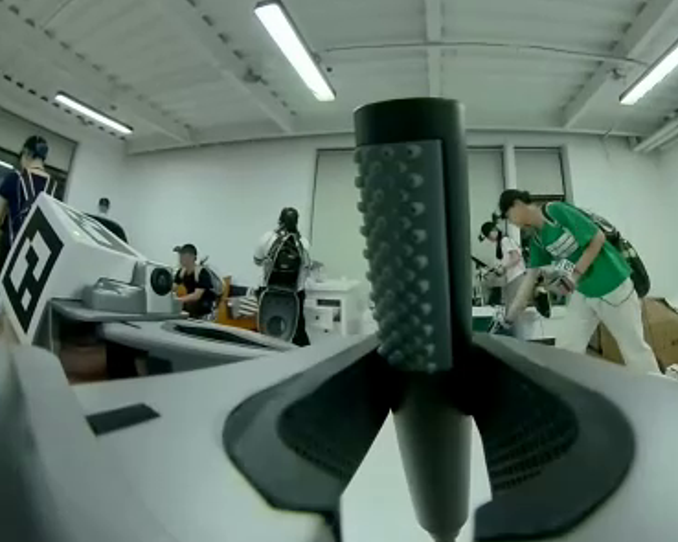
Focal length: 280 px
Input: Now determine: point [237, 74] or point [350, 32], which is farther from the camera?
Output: point [237, 74]
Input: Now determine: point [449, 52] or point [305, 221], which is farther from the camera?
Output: point [305, 221]
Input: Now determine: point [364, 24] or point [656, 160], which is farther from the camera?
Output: point [656, 160]
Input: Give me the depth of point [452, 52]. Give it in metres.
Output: 1.83 m
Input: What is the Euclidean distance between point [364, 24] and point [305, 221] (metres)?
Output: 2.60 m
